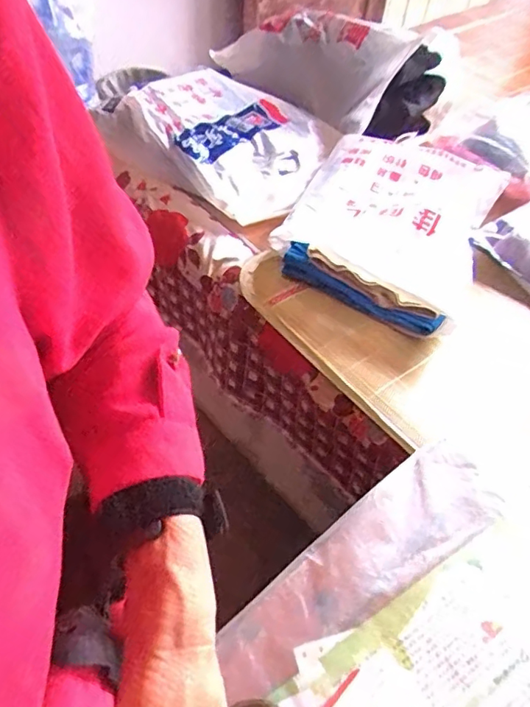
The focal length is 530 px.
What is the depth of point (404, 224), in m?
0.825
